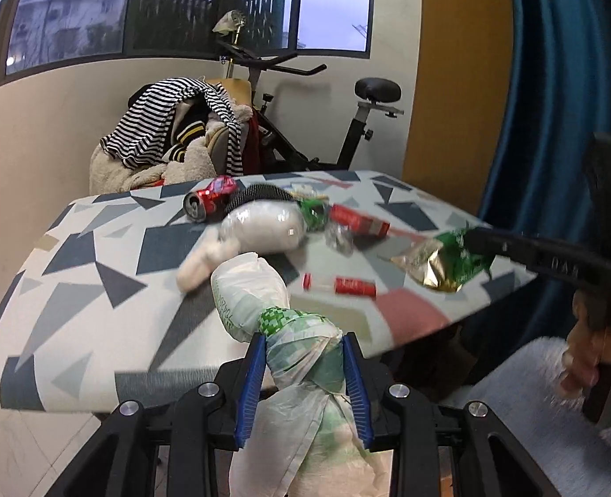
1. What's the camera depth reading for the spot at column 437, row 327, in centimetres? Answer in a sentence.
In this image, the depth of the spot at column 437, row 327 is roughly 27.2 cm.
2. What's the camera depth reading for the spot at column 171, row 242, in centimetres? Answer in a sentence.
In this image, the depth of the spot at column 171, row 242 is roughly 37.9 cm.
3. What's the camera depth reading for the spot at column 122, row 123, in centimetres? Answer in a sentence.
In this image, the depth of the spot at column 122, row 123 is roughly 77.9 cm.
